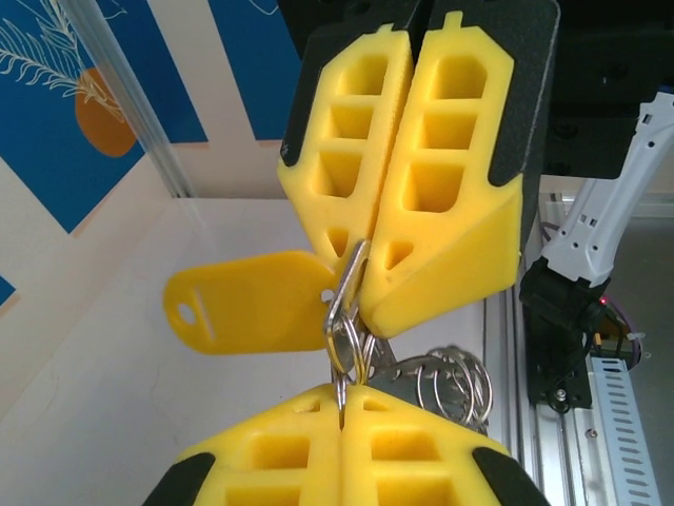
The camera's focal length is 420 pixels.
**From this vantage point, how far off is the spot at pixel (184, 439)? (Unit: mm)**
560 mm.

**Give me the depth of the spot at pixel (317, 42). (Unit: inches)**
4.1 in.

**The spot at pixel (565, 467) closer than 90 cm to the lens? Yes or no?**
Yes.

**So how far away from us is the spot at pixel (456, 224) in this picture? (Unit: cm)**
7.6 cm.

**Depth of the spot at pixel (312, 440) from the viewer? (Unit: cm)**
7.0 cm.

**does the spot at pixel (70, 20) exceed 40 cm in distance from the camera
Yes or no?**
Yes.

